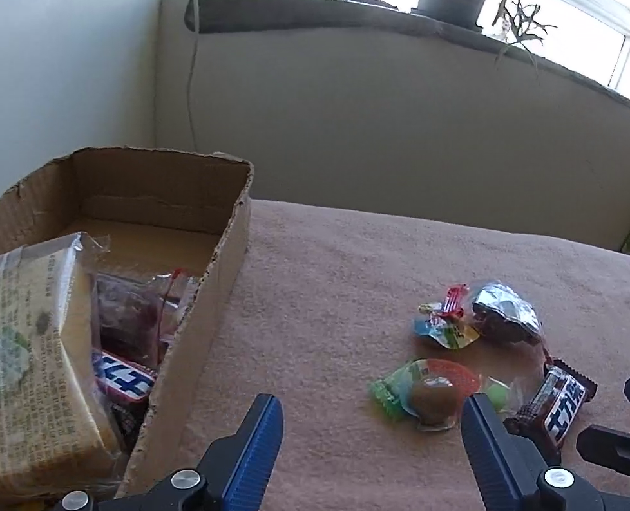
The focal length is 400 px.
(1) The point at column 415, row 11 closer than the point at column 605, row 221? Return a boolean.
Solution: true
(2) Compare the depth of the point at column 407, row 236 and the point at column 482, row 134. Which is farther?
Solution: the point at column 482, row 134
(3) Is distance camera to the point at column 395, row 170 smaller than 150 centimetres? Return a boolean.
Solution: true
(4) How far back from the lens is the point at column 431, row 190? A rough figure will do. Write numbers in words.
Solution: seventy-six centimetres
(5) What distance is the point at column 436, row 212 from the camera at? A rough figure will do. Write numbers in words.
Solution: seventy-eight centimetres
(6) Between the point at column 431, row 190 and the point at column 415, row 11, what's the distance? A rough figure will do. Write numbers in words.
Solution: thirty-six centimetres
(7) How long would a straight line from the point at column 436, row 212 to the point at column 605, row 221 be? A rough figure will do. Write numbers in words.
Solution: forty-nine centimetres
